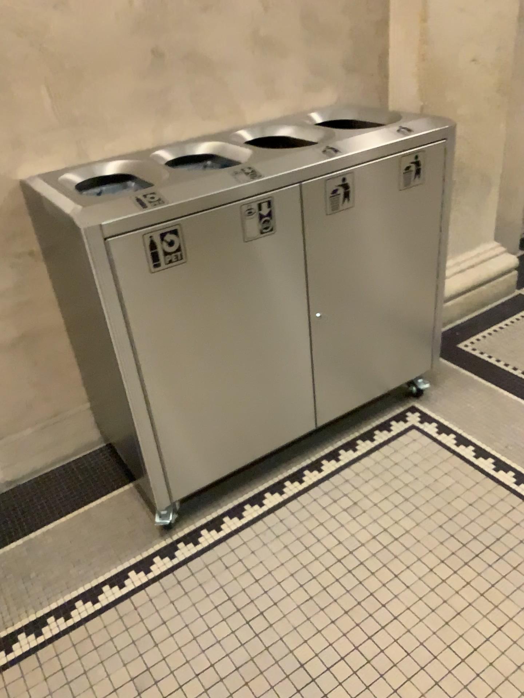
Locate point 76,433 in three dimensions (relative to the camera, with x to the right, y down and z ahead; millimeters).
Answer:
(-688, 319, 2156)

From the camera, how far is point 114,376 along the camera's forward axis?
2117mm

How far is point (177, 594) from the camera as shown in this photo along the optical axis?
5.36 feet

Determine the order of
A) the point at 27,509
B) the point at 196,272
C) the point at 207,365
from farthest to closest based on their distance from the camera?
1. the point at 27,509
2. the point at 207,365
3. the point at 196,272

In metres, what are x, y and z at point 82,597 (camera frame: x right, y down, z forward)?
(-0.51, 0.71, 1.65)

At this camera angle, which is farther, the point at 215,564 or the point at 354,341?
the point at 354,341

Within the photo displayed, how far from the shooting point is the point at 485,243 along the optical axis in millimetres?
2740

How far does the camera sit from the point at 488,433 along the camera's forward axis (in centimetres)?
206

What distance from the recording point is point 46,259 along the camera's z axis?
1.84 m

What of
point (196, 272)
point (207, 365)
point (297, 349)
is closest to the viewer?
point (196, 272)

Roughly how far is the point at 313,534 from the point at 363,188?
1042 millimetres

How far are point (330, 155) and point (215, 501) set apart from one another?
1.14 meters

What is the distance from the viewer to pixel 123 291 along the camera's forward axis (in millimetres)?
1398

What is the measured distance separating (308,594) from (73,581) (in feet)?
2.24

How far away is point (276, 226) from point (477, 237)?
1524 millimetres

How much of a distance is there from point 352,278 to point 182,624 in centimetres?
111

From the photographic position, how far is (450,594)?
1548mm

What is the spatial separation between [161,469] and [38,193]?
0.81 meters

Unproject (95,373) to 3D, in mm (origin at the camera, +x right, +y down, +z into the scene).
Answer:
(-601, 95, 2098)

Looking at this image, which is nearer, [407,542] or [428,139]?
[407,542]

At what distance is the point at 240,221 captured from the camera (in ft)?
4.92

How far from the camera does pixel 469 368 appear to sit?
7.91 ft

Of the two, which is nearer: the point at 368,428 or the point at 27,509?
the point at 27,509
